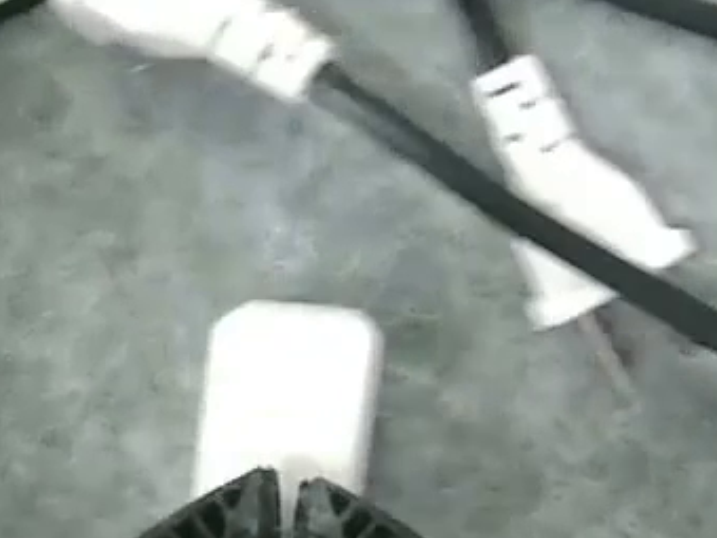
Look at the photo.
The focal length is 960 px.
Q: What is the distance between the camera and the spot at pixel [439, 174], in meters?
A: About 0.148 metres
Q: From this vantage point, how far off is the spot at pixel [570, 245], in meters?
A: About 0.146 metres
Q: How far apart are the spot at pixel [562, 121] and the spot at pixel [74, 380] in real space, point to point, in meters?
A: About 0.091 metres
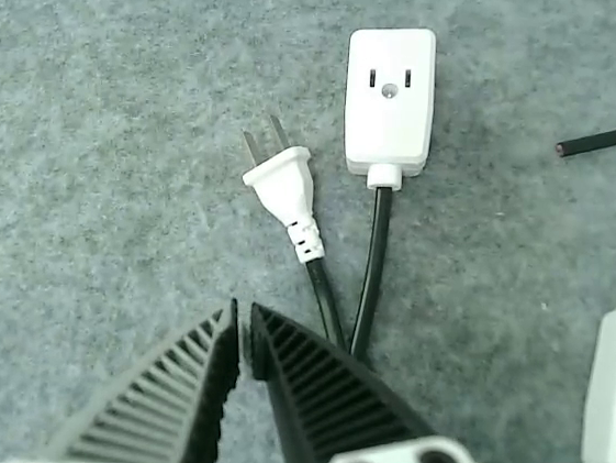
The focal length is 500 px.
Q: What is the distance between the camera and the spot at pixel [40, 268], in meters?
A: About 0.168 metres
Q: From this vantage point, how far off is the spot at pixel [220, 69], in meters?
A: About 0.189 metres
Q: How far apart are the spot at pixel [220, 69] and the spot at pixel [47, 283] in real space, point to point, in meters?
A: About 0.099 metres
